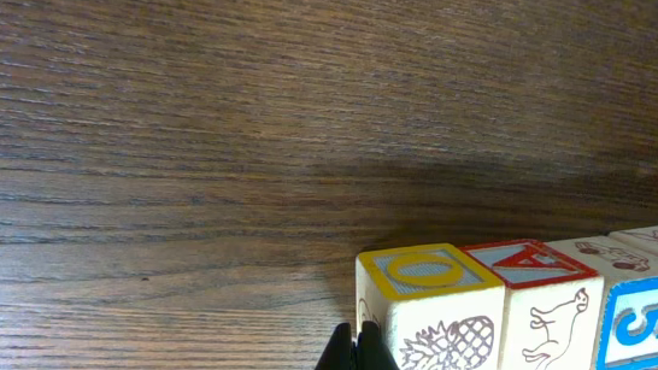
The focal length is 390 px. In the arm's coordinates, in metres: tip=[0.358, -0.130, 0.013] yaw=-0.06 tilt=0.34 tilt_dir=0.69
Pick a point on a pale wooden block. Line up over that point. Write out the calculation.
Pale wooden block: at (553, 286)
Where the gripper would land: (338, 300)
Gap right in the picture ≈ 0.048 m
Gap up in the picture ≈ 0.013 m
Picture right, in the arm's axes = (cos(yaw), sin(yaw)) = (cos(-0.06), sin(-0.06)) = (0.998, -0.060)
Picture up, in the arm's axes = (-sin(yaw), cos(yaw)) = (0.060, 0.998)
Move = gap right × picture right + gap up × picture up = 0.048 × (0.998, -0.060) + 0.013 × (0.060, 0.998) = (0.049, 0.010) m
Target = tip + move = (0.358, -0.130) + (0.049, 0.010) = (0.407, -0.120) m
Distance to move = √(0.049² + 0.010²) = 0.050 m
Lined up to begin with (within 0.02 m)? 0.050 ≥ 0.02, so no
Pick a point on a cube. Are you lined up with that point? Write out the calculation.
Cube: at (429, 293)
Where the gripper would land: (338, 300)
Gap right in the picture ≈ 0.015 m
Gap up in the picture ≈ 0.014 m
Picture right, in the arm's axes = (cos(yaw), sin(yaw)) = (cos(-0.06), sin(-0.06)) = (0.998, -0.060)
Picture up, in the arm's axes = (-sin(yaw), cos(yaw)) = (0.060, 0.998)
Move = gap right × picture right + gap up × picture up = 0.015 × (0.998, -0.060) + 0.014 × (0.060, 0.998) = (0.016, 0.013) m
Target = tip + move = (0.358, -0.130) + (0.016, 0.013) = (0.374, -0.117) m
Distance to move = √(0.016² + 0.013²) = 0.021 m
Lined up (within 0.02 m)? 0.021 ≥ 0.02, so no
